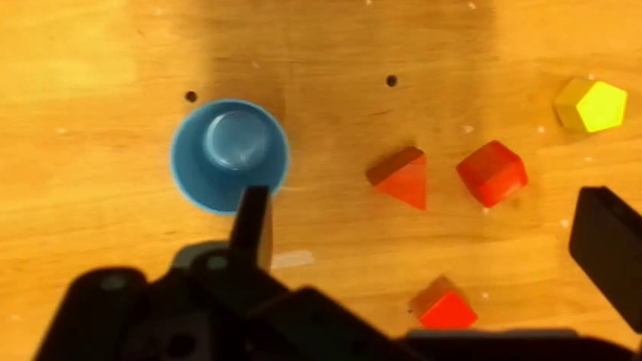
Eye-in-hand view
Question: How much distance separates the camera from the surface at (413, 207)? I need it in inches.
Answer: 18.8in

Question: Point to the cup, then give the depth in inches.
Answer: (231, 153), 18.1in

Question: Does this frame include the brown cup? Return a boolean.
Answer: false

